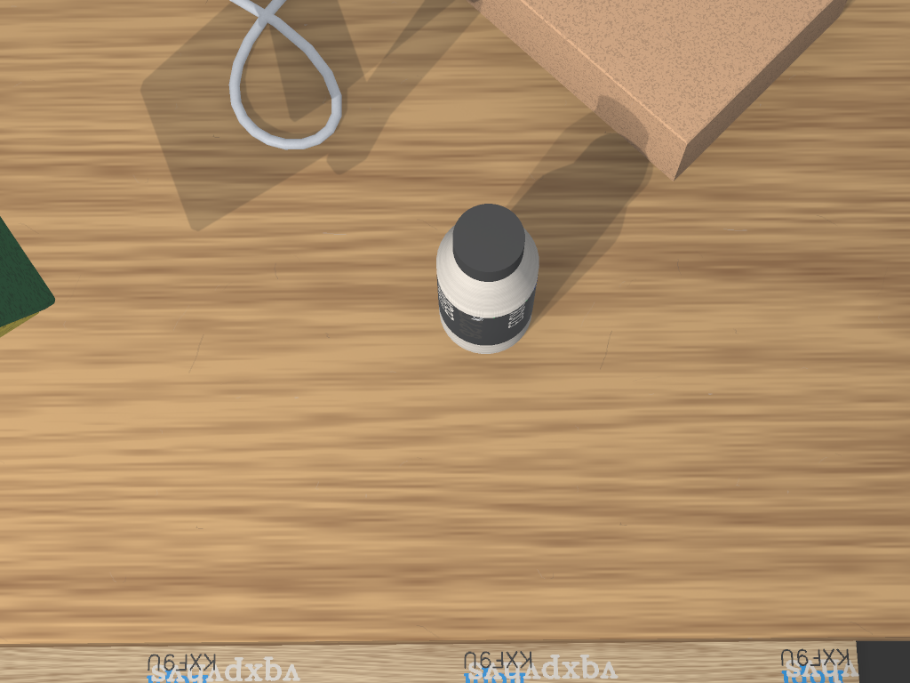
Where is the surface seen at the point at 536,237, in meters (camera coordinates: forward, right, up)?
(0.688, 0.040, 0.050)

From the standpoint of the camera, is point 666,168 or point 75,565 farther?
point 666,168

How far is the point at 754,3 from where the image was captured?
2.198ft

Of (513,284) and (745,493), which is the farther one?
(745,493)

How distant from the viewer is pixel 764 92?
0.708 m

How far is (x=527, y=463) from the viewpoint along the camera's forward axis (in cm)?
65.8

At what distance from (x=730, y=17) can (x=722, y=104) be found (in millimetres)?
45

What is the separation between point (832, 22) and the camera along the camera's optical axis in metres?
0.715

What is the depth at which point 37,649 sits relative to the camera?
1521 mm

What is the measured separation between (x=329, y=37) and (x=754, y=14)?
0.696 feet

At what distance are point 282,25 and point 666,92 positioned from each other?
0.655 ft

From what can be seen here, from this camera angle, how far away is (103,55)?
28.21 inches

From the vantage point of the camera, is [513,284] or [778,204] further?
[778,204]

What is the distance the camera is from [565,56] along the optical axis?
2.234 ft

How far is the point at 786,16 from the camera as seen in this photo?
0.668 metres

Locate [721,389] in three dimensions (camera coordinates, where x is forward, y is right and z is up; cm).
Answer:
(66.7, 12.6, -2.3)

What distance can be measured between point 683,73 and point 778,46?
47 mm
